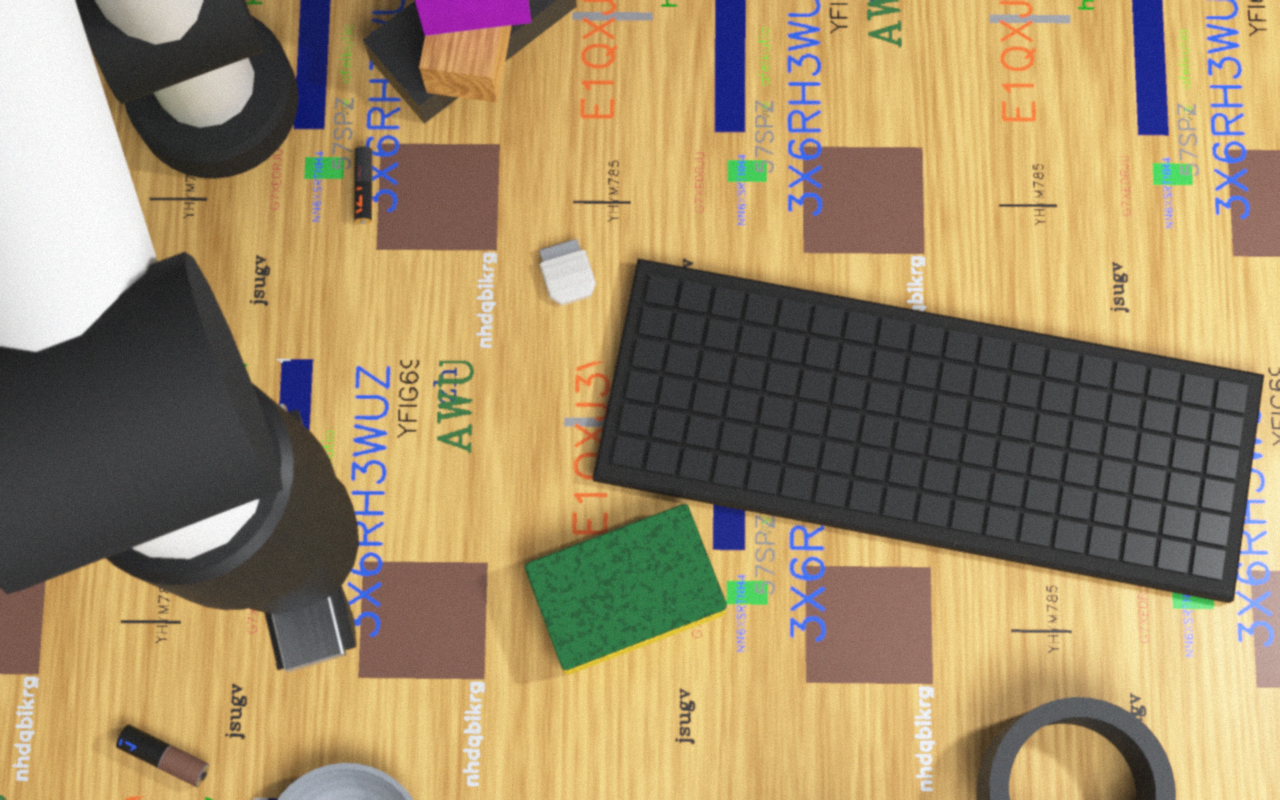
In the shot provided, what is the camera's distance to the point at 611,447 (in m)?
1.176

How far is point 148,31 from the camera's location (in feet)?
3.498

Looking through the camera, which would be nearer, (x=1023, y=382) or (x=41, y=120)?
(x=41, y=120)

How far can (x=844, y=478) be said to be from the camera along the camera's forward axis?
1.170 metres

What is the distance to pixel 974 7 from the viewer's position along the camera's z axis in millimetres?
1248

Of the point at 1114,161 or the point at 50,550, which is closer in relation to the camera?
the point at 50,550

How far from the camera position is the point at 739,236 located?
1217 mm

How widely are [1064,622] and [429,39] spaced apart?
1.567 ft

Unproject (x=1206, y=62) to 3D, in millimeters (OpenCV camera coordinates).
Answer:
(332, -198, 1238)

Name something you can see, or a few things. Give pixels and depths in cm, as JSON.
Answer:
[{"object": "keyboard", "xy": [932, 430], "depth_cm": 117.3}, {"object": "battery", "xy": [363, 184], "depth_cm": 121.6}]

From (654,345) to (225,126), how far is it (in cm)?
27.4

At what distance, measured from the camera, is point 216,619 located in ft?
3.840

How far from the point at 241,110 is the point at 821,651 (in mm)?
447

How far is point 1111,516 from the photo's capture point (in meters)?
1.160

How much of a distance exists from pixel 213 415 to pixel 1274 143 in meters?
0.833

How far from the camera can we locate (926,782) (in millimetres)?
1146

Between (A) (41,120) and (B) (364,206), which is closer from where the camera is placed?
(A) (41,120)

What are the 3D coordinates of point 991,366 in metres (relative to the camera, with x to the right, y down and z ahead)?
(0.197, -0.019, 1.182)
